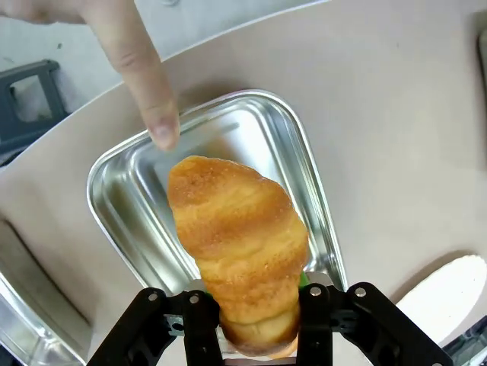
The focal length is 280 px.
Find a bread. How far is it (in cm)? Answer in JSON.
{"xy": [237, 252], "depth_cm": 9.6}
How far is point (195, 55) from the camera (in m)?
0.167
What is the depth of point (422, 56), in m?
0.176
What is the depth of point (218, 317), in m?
0.107
